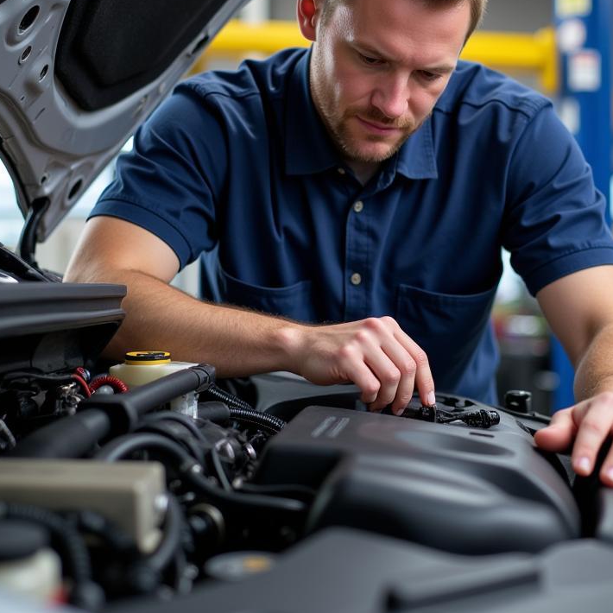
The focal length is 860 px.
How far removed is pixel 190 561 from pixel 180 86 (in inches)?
44.3

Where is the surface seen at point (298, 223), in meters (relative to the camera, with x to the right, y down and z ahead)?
(-0.01, -0.15, 1.55)

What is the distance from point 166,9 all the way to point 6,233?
5.06 meters

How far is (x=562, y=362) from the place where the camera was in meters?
3.04

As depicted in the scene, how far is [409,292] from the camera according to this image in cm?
153

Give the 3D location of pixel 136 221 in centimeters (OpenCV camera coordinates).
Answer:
(-29, -14, 146)

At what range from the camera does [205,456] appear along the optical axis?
774mm

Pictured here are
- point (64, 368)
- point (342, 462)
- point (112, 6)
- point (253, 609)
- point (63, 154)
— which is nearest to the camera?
point (253, 609)

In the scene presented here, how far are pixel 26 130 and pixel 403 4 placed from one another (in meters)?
0.62

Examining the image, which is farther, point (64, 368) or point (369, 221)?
point (369, 221)

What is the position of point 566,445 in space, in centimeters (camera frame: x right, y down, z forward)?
(26, 14, 86)

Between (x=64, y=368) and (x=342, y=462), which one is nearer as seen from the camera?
(x=342, y=462)

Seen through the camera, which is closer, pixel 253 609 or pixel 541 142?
pixel 253 609

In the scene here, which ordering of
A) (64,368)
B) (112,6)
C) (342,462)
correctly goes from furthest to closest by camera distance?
1. (112,6)
2. (64,368)
3. (342,462)

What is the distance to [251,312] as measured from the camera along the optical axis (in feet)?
4.24

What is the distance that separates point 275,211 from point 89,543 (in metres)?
1.03

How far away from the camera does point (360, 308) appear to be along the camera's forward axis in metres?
1.53

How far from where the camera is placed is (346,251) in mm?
1528

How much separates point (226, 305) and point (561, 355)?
2038mm

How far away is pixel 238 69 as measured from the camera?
1.68 m

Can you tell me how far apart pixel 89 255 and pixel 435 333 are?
0.62 m

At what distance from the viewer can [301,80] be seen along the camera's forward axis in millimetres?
1610

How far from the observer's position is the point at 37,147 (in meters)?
1.42
